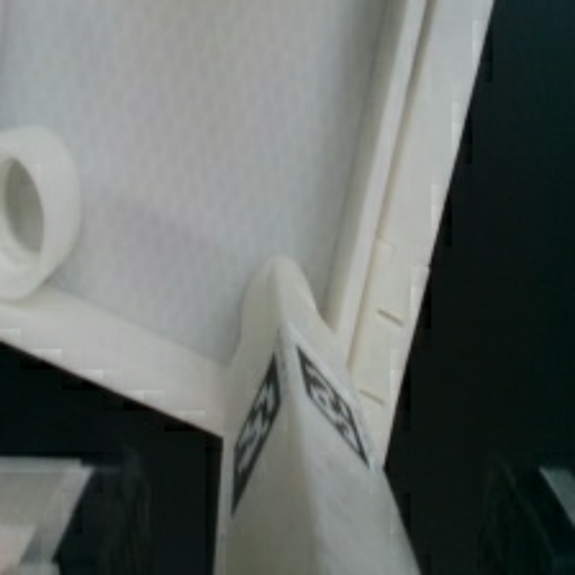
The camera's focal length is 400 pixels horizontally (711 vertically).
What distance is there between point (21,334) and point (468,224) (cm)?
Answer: 18.5
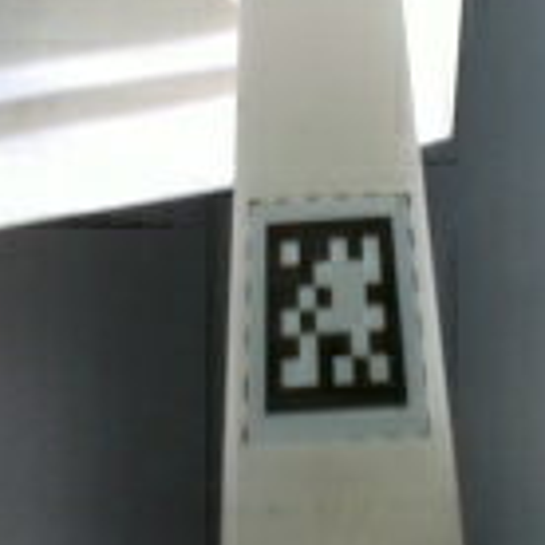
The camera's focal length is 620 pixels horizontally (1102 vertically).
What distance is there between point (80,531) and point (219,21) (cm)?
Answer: 22.8
